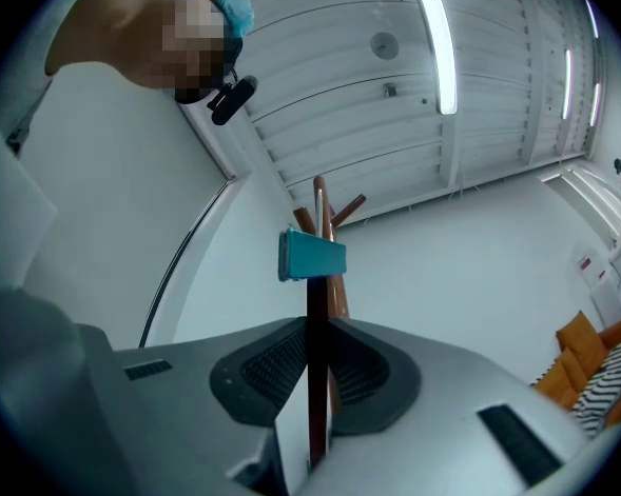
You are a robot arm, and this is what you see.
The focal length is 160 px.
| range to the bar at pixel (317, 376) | 0.10 metres |
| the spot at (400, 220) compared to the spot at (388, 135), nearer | the spot at (388, 135) |
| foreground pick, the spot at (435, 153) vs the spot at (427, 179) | the spot at (435, 153) |
